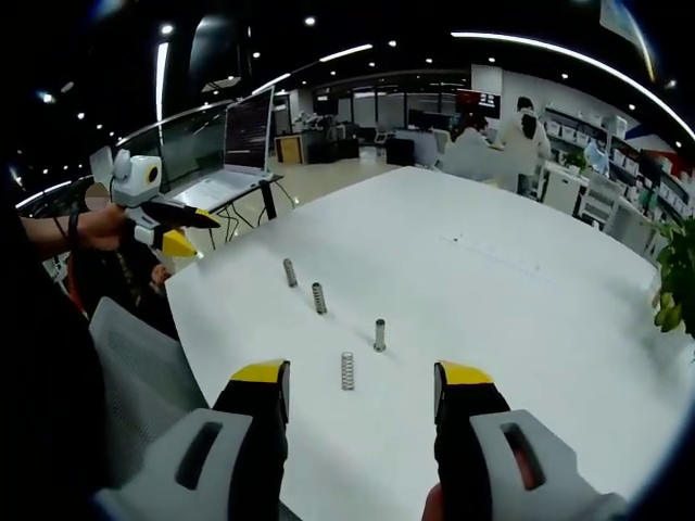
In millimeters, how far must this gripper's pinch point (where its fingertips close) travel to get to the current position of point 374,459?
159

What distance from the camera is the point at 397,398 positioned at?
0.242 meters

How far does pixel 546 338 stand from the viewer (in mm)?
271

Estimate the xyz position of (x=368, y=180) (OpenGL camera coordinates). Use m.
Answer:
(0.051, 0.360, -0.933)

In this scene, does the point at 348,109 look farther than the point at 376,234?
Yes

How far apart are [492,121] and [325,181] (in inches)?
108.93

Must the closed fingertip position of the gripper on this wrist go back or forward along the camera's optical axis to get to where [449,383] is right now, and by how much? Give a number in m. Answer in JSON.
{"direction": "back", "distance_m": 0.045}

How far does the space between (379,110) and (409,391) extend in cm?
589.6

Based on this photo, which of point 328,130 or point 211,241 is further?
point 328,130

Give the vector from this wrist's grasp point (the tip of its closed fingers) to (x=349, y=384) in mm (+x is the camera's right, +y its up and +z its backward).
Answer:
(-14, -88, -135)

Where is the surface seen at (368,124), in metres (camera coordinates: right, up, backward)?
(0.293, 3.464, -4.891)

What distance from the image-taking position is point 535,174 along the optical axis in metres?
1.757

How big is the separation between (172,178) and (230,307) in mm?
6133

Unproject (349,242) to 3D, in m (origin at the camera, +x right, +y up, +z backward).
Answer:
(-0.018, 0.053, -0.534)

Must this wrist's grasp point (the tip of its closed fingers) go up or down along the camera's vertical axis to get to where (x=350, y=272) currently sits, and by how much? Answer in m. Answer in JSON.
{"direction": "up", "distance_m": 0.047}

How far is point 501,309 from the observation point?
33.7 centimetres

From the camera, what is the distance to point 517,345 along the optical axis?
275mm

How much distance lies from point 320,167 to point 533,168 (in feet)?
12.782

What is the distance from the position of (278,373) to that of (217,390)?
0.261 m

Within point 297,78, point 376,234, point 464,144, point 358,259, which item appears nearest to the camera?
point 358,259

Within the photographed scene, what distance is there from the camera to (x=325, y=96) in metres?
4.797

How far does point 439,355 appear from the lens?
0.938ft

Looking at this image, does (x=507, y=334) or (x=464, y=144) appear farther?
(x=464, y=144)

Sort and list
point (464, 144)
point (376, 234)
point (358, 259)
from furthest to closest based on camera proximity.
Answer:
point (464, 144) > point (376, 234) > point (358, 259)

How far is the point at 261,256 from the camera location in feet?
1.673

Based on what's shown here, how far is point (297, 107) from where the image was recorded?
4.838 metres

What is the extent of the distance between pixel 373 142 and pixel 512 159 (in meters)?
4.665
